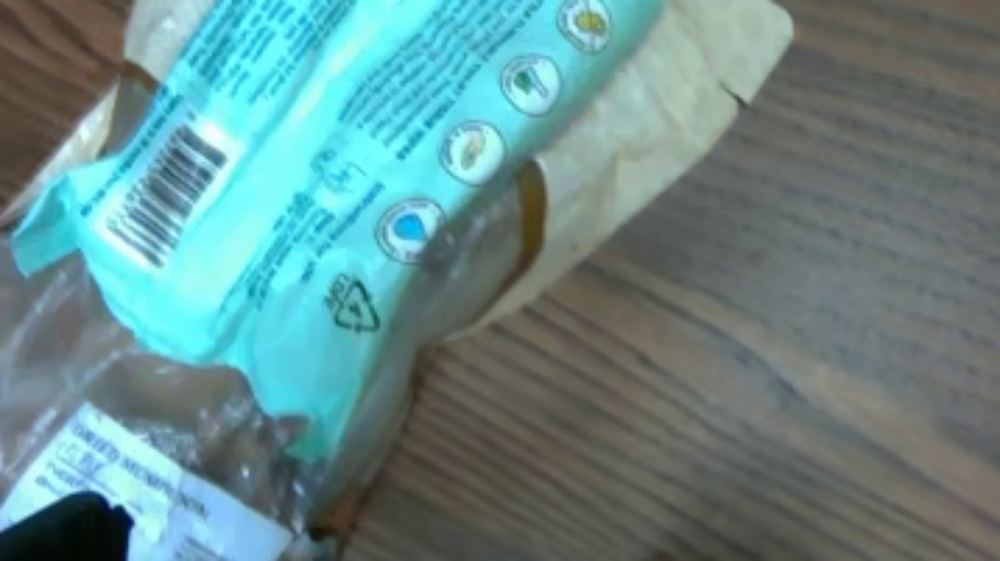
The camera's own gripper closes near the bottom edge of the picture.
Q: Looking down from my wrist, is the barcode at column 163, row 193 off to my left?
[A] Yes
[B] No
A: A
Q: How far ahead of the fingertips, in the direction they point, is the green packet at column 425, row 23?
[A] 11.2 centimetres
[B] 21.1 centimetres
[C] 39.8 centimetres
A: A
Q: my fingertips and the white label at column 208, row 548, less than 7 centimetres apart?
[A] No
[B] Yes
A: A
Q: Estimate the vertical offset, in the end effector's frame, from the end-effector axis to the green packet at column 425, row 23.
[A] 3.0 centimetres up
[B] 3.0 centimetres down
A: A
